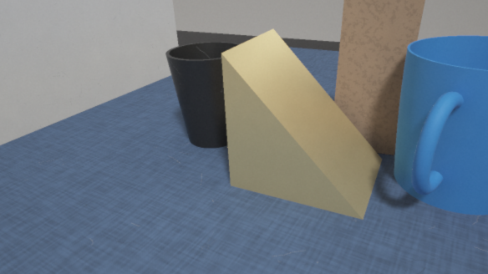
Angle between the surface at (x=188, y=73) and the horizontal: 83 deg
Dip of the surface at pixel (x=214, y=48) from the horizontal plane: 83 deg
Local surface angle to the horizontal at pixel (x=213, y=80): 83 deg
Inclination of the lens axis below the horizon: 26 deg
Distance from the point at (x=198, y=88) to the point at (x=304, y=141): 112 mm
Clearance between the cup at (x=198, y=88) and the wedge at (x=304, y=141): 22 mm
